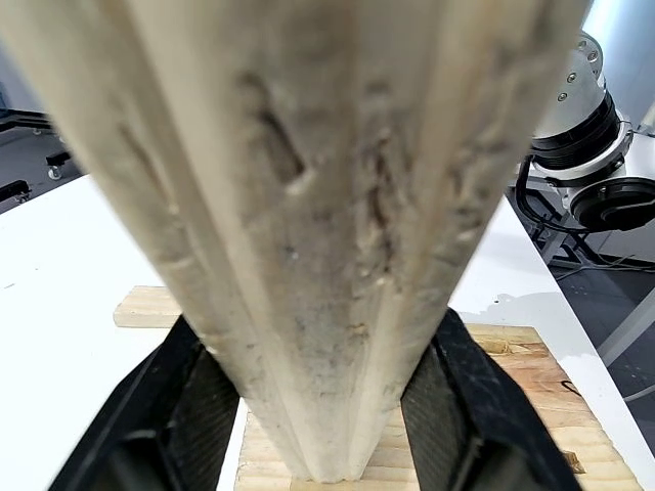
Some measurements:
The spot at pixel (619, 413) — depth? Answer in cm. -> Maybe 24.8 centimeters.
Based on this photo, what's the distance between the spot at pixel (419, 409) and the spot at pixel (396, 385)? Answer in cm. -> My estimate is 0.7 centimeters.
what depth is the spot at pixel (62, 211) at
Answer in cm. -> The camera is 37.9 centimeters from the spot at pixel (62, 211).
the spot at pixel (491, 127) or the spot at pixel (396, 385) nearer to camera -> Going with the spot at pixel (491, 127).
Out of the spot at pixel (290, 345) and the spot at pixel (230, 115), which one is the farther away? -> The spot at pixel (290, 345) is deeper.
